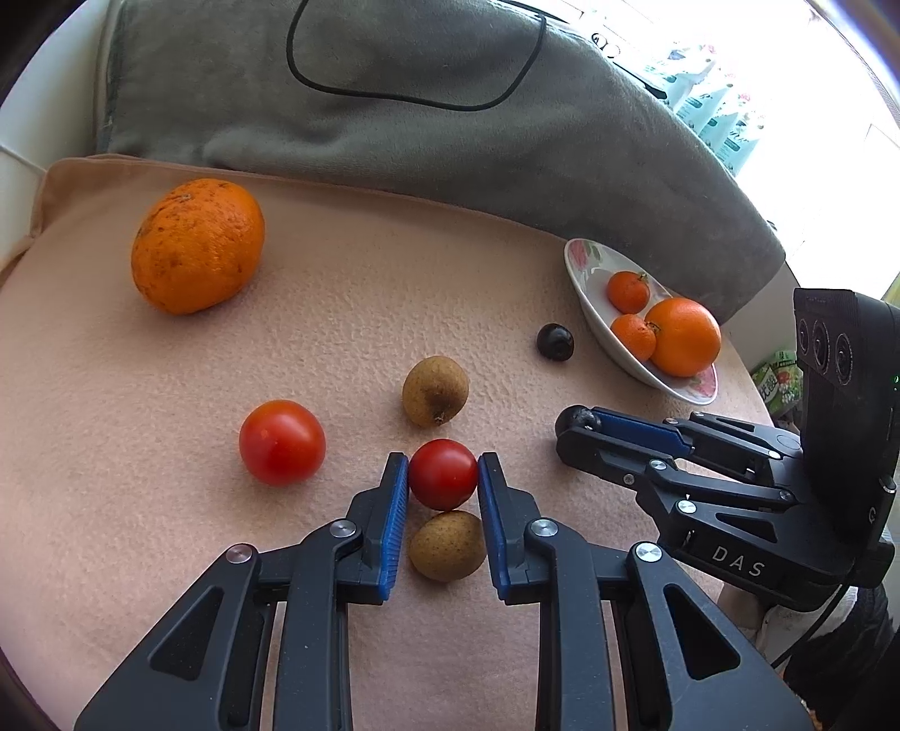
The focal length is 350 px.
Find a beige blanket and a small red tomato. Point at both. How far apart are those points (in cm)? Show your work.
Beige blanket: at (337, 293), depth ≈ 17.5 cm
Small red tomato: at (442, 474), depth ≈ 11.2 cm
Difference across the image ≈ 9.5 cm
Depth difference = 17.5 - 11.2 = 6.3 cm
Distance = √(difference across the image² + depth difference²) = √(9.5² + 6.3²) = 11.4 cm
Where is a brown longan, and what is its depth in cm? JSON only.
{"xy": [446, 544], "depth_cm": 10.3}
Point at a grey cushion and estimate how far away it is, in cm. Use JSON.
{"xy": [393, 113], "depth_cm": 18.8}
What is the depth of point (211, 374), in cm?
12.3
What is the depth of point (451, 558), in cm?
10.1
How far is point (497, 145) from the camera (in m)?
0.203
